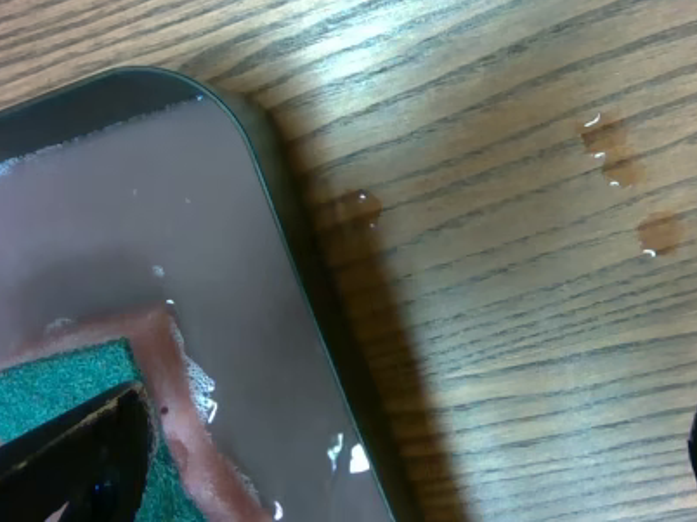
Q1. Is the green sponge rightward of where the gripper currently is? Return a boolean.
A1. False

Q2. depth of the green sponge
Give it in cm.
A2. 18.0

